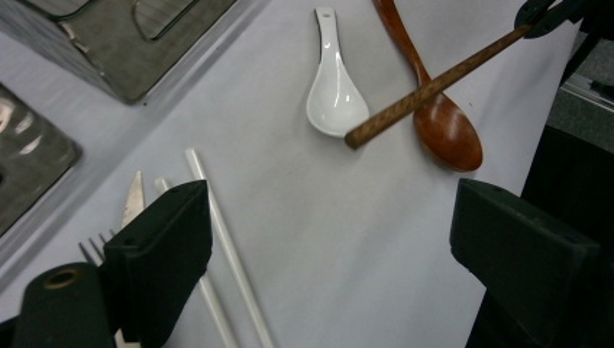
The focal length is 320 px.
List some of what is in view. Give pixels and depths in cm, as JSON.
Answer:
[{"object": "fork", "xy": [93, 251], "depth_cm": 18.8}, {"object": "white chopsticks", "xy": [229, 245], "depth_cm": 19.3}]

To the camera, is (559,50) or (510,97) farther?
(559,50)

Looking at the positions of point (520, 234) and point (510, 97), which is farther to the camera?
point (510, 97)

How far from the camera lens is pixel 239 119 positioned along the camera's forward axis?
22.6cm

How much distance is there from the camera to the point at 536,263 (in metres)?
0.069

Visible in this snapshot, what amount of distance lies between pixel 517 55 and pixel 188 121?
0.893 feet

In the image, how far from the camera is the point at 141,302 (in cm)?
6.4

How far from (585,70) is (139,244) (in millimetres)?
1480

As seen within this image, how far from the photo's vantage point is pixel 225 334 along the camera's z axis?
17.6cm

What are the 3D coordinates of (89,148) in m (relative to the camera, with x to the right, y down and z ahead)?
(-0.147, -0.017, 0.210)

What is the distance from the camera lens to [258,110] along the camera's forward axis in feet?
0.752

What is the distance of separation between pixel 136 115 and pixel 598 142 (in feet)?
4.229

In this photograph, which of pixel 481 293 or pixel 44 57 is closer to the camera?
pixel 481 293

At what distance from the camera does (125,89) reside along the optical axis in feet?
0.688

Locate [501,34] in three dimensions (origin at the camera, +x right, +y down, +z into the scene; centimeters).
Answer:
(17.0, -12.2, 27.1)

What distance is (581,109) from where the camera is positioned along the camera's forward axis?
3.378ft

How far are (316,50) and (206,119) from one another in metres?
0.104

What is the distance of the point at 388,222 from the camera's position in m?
0.205
